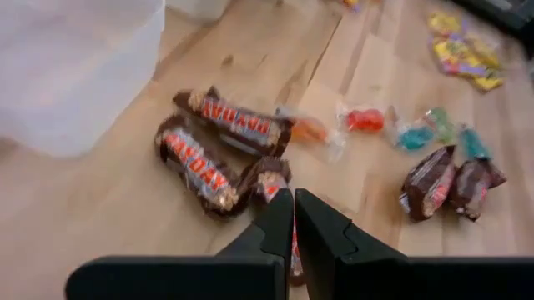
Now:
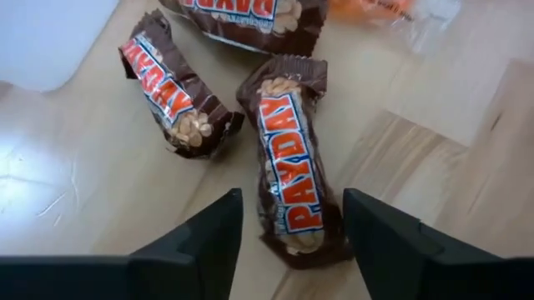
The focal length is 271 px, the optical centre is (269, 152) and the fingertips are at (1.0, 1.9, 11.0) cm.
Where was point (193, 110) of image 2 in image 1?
[229, 186]
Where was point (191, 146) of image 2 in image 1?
[225, 210]
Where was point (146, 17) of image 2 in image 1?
[176, 117]
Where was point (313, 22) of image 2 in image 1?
[284, 141]
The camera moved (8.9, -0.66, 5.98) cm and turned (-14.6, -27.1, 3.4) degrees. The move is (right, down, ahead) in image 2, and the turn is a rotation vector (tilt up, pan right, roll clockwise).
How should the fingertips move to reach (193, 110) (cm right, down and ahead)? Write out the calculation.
Same point in image 1: (229, 186)
Lens distortion: small
Without the rotation = (229, 186) rotated by (14.6, 27.1, -3.4) degrees = (362, 114)
Shift in x = 362 − 193 = 169 px
Pixels from centre = 362 − 269 = 93 px
Depth = (focal length × move right − pixels from centre × move ahead) / shift = (271 × 8.9 − 93 × 5.98) / 169 = (2411.9 − 556.14) / 169 = 1855.76 / 169 = 11.0 cm
Right of the camera = (x − centre x) × depth / focal length = (193 − 269) × 11.0 / 271 = -3.1 cm
Down from the camera = (y − centre y) × depth / focal length = (110 − 152) × 11.0 / 271 = -1.7 cm
Offset = (right, down, depth) − fingertips = (-3.1, -1.7, 11.0) − (1.0, 1.9, 11.0) = (-4.1, -3.6, 0.0) cm
Between the fingers? no
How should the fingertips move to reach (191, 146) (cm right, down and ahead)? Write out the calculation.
Same point in image 1: (225, 210)
Lens distortion: small
Without the rotation = (225, 210) rotated by (14.6, 27.1, -3.4) degrees = (358, 138)
Shift in x = 358 − 191 = 167 px
Pixels from centre = 358 − 269 = 89 px
Depth = (focal length × move right − pixels from centre × move ahead) / shift = (271 × 8.9 − 89 × 5.98) / 167 = (2411.9 − 532.22) / 167 = 1879.68 / 167 = 11.3 cm
Right of the camera = (x − centre x) × depth / focal length = (191 − 269) × 11.3 / 271 = -3.3 cm
Down from the camera = (y − centre y) × depth / focal length = (146 − 152) × 11.3 / 271 = -0.3 cm
Offset = (right, down, depth) − fingertips = (-3.3, -0.3, 11.3) − (1.0, 1.9, 11.0) = (-4.3, -2.2, 0.3) cm
Between the fingers? no
